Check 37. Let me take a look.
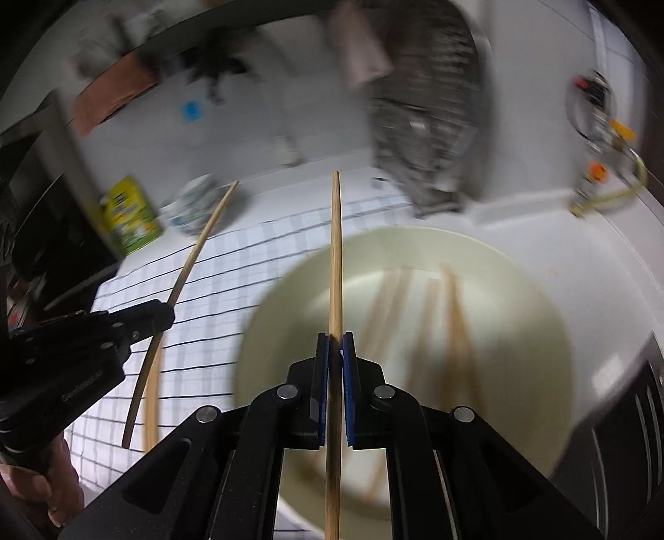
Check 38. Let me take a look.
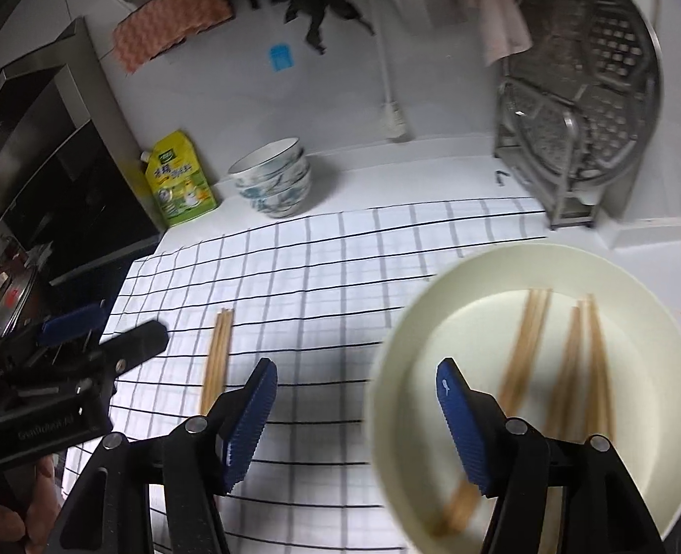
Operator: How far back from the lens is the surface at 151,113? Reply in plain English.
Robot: About 42.9 cm from the camera.
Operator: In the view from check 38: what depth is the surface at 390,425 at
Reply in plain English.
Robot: Roughly 21.1 cm.
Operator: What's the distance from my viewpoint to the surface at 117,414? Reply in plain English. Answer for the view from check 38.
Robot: Around 29.4 cm.
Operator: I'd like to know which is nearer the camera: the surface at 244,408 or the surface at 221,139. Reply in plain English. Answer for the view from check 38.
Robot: The surface at 244,408, I think.
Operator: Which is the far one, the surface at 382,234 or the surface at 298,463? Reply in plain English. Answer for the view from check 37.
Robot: The surface at 382,234 lies farther out.
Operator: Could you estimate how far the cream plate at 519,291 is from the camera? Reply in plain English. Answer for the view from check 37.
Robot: Around 20.7 cm.
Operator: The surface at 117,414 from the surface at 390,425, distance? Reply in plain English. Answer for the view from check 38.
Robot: About 35.3 cm.
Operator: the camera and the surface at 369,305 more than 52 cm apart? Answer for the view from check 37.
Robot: No
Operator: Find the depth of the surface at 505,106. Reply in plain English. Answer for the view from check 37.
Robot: I'd say 21.6 cm.
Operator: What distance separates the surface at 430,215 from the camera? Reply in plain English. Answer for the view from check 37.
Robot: Looks like 38.6 cm.
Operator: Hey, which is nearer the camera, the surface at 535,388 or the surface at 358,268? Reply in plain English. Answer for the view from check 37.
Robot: The surface at 535,388, it seems.
